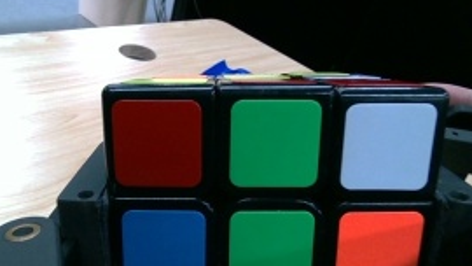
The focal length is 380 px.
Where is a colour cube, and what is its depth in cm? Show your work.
Position in the image: (273, 170)
Endpoints: (109, 219), (432, 219)
Span in the image = 432 - 109 = 323 px
Actual span ≈ 6.2 cm
Distance from the camera = focal length · actual span / span in the image = 380 · 6.2 / 323 = 7.3 cm
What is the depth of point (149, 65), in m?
0.48
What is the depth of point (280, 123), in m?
0.07
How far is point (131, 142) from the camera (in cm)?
7.2
